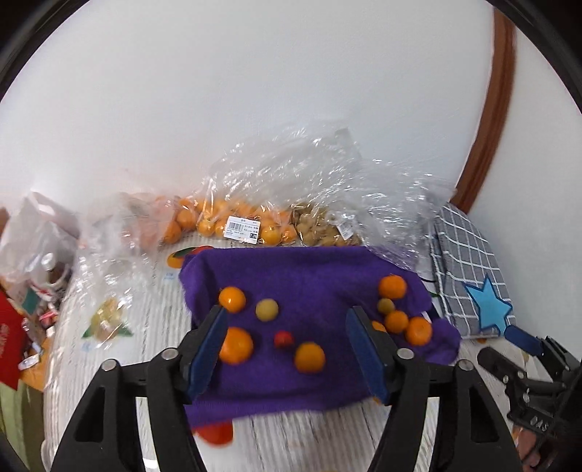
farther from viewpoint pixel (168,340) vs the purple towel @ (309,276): the purple towel @ (309,276)
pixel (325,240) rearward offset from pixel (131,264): 112 millimeters
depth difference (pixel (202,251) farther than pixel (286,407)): 117 millimeters
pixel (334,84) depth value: 315 millimeters
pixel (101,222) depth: 249 millimeters
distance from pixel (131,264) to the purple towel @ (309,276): 262 millimeters
